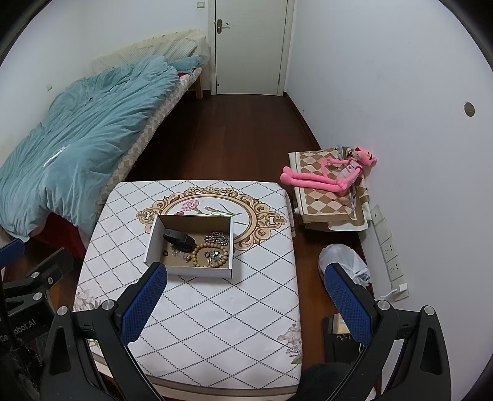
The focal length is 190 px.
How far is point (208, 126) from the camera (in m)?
1.607
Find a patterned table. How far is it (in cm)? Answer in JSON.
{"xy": [216, 308], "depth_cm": 35.5}
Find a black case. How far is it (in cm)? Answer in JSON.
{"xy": [178, 238], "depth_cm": 39.4}
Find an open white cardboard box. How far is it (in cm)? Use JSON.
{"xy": [189, 270], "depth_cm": 35.5}
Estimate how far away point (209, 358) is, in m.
0.289
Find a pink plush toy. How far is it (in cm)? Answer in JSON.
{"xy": [327, 176], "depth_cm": 91.3}
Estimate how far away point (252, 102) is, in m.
2.004
